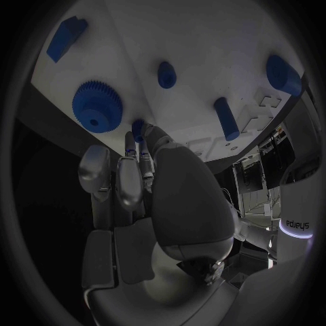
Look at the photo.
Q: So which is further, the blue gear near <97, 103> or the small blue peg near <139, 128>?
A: small blue peg
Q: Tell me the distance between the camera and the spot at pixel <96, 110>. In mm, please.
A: 72
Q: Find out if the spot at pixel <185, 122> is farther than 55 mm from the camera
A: Yes.
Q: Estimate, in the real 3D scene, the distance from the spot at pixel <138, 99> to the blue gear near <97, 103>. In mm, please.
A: 45
